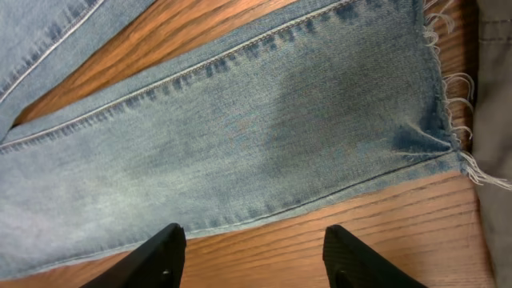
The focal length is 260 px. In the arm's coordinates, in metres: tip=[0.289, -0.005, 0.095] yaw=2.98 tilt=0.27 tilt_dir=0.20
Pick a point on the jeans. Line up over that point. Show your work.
Jeans: pixel (286, 120)
Going straight down, the gripper lands at: (291, 120)
Error right in the image ~ -0.003 m
Error up in the image ~ 0.000 m
Image right, in the arm's axes = (cos(yaw), sin(yaw)) = (cos(2.98), sin(2.98)) = (-0.987, 0.161)
Image up, in the arm's axes = (-sin(yaw), cos(yaw)) = (-0.161, -0.987)
Move = error right * image right + error up * image up = -0.003 * (-0.987, 0.161) + 0.000 * (-0.161, -0.987) = (0.003, 0.000) m
New position = tip + move = (0.289, -0.005) + (0.003, 0.000) = (0.292, -0.005) m
Distance to move = sqrt(0.003**2 + 0.000**2) = 0.003 m
Lined up already (within 0.02 m)? 0.003 < 0.02, so yes
